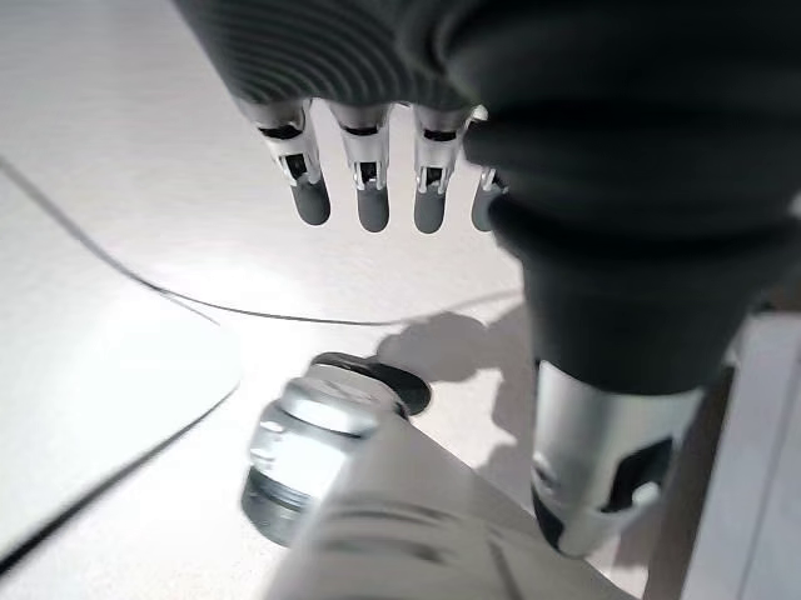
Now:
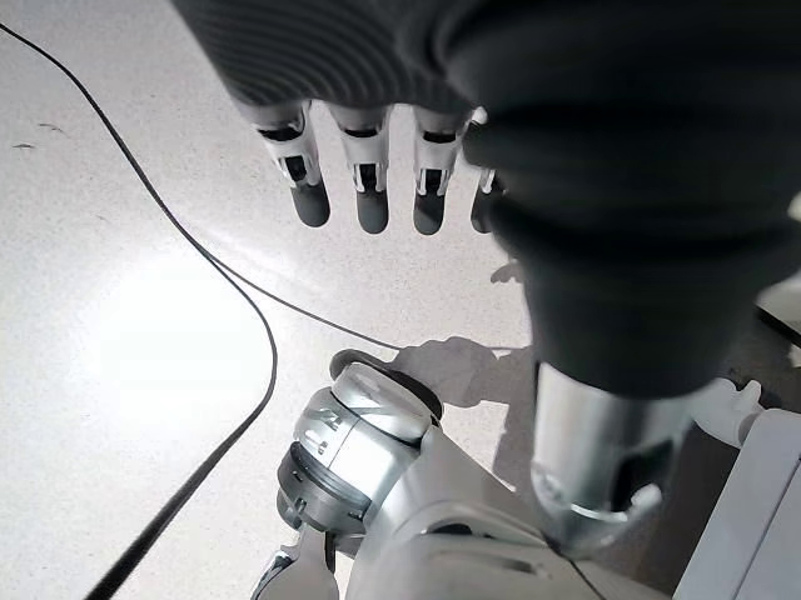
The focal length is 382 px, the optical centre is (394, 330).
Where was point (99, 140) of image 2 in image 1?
[21, 202]
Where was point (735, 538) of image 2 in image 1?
[743, 449]
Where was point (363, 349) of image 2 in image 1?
[342, 348]
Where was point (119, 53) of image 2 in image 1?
[19, 109]
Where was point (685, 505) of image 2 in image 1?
[692, 426]
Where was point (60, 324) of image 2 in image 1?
[30, 394]
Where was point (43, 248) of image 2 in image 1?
out of view
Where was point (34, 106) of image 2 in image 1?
out of view
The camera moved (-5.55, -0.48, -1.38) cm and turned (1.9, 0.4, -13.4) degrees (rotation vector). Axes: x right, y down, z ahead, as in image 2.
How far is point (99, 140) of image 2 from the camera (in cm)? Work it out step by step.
Same point in image 1: (21, 202)
Lens distortion: small
With the camera's turn undone = (21, 202) rotated by (-1.9, -0.4, 13.4) degrees = (59, 133)
Shift in x = 59 - 99 = -40 px
Pixels from centre = 59 - 394 = -335 px
Depth = (focal length * move right - pixels from centre * move ahead) / shift = (382 * (-5.55) - (-335) * (-1.38)) / (-40) = (-2120.1 - 462.3) / (-40) = -2582.4 / (-40) = 64.6 cm
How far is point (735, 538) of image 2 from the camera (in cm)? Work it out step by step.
Same point in image 1: (743, 449)
Lens distortion: small
With the camera's turn undone = (743, 449) rotated by (-1.9, -0.4, 13.4) degrees = (704, 541)
Shift in x = 704 - 735 = -31 px
Pixels from centre = 704 - 394 = 310 px
Depth = (focal length * move right - pixels from centre * move ahead) / shift = (382 * (-5.55) - 310 * (-1.38)) / (-31) = (-2120.1 - (-427.8)) / (-31) = -1692.3 / (-31) = 54.6 cm
